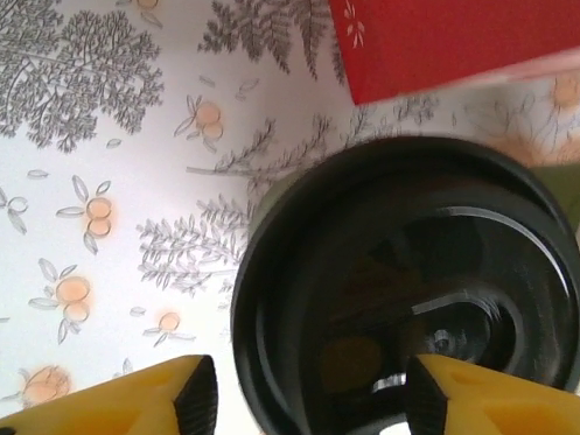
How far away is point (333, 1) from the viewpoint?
19.6 cm

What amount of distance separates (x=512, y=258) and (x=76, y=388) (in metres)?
0.19

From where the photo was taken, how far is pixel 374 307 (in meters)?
0.09

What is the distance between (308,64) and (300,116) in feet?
0.08

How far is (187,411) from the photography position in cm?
7.9

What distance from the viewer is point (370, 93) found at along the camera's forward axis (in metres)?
0.18

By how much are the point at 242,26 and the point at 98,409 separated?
0.17 m

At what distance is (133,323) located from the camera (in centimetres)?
20.5

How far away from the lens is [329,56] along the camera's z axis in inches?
8.07

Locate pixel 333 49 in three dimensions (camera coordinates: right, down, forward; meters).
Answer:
(0.020, -0.077, 0.205)

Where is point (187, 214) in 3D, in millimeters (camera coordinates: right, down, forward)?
(-45, -2, 203)

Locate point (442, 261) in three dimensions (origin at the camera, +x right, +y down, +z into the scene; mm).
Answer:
(32, 9, 94)

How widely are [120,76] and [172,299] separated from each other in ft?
0.32

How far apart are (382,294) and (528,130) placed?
18.0 centimetres

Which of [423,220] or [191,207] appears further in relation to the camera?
[191,207]

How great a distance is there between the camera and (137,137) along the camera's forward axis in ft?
0.64

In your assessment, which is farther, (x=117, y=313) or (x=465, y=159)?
(x=117, y=313)

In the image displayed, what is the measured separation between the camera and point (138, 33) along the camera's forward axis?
190 millimetres

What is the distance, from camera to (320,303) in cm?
8.8

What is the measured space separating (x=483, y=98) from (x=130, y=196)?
17.4 cm

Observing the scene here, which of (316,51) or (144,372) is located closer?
(144,372)
